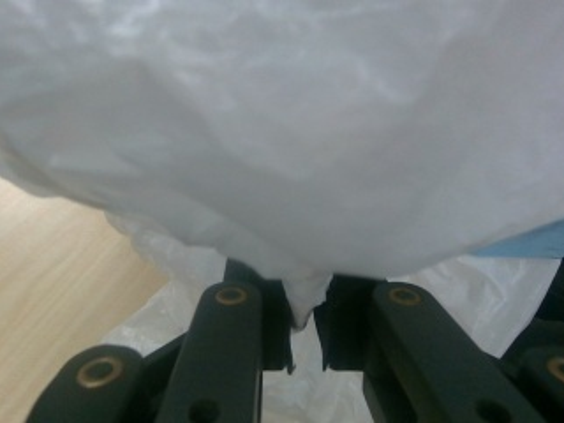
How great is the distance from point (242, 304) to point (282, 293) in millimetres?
13

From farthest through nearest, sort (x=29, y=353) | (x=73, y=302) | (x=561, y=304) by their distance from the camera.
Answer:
(x=561, y=304) > (x=73, y=302) > (x=29, y=353)

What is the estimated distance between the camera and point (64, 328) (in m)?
0.207

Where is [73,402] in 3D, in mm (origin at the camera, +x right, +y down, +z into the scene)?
(-29, 26, 50)

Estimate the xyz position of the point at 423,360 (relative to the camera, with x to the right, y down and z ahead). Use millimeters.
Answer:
(21, 22, 58)

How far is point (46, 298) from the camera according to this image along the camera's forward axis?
0.720 feet

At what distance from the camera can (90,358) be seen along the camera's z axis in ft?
0.191

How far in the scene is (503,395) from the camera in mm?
52

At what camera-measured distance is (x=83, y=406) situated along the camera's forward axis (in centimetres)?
5.0

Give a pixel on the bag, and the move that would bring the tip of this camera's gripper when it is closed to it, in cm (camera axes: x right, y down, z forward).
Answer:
(307, 298), offset (0.3, 1.1, -3.1)

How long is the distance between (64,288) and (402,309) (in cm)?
21.9

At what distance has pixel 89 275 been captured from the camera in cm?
23.1

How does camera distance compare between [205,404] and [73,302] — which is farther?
[73,302]

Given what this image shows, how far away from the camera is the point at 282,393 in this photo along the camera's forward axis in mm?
182

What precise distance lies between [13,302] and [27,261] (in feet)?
0.096

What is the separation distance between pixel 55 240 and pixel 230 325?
23.3 cm

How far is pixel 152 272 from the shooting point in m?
0.233

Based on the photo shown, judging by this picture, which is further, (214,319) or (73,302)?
(73,302)
